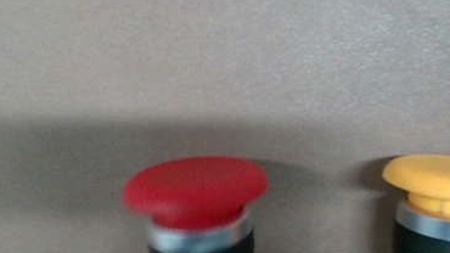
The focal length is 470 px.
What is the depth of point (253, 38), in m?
0.139
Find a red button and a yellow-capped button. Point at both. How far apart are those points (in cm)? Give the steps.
Red button: at (192, 194), depth ≈ 11.9 cm
Yellow-capped button: at (449, 187), depth ≈ 11.4 cm
Difference across the image ≈ 6.3 cm
Depth difference = 11.9 - 11.4 = 0.5 cm
Distance = sqrt(difference across the image^2 + depth difference^2) = sqrt(6.3^2 + 0.5^2) = 6.3 cm
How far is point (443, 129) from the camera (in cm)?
14.0
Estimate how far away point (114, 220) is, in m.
0.148
